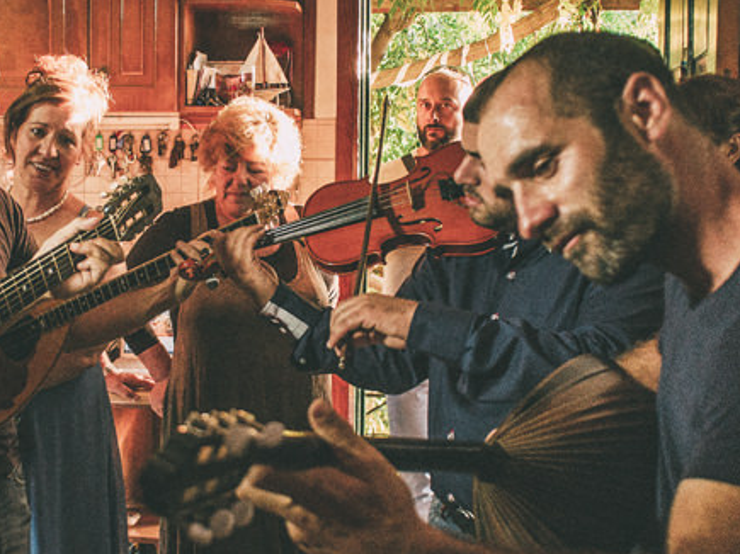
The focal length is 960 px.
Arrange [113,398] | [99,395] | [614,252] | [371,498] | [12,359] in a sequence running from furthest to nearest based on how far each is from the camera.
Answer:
[113,398] → [99,395] → [12,359] → [614,252] → [371,498]

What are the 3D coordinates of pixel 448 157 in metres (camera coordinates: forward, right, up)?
(2.41, 0.19, 0.30)

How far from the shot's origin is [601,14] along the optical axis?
6.23 meters

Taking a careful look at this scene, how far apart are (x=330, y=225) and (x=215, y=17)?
73.3 inches

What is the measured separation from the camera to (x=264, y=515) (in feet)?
8.42

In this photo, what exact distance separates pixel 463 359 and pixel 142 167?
2.40 m

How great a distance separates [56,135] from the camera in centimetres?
253

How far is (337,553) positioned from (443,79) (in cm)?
256

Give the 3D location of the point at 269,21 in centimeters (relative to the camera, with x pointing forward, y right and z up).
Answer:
(381, -40, 102)

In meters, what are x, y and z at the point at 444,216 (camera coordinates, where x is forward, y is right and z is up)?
(2.28, 0.17, 0.14)

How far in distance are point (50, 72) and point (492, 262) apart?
133 centimetres

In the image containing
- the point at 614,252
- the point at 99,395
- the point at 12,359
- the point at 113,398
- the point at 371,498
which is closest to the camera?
the point at 371,498

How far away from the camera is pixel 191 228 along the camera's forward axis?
2686 millimetres

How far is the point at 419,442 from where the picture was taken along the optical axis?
1184 millimetres

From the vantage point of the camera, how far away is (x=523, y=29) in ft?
18.9

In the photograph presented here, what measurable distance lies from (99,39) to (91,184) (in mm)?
608

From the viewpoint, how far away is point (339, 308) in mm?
1920

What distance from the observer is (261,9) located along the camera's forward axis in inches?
145

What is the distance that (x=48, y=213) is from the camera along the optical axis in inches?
105

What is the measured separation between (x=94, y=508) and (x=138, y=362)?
62.1 inches

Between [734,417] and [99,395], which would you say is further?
[99,395]

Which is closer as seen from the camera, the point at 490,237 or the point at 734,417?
the point at 734,417

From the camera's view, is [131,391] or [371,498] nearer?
[371,498]
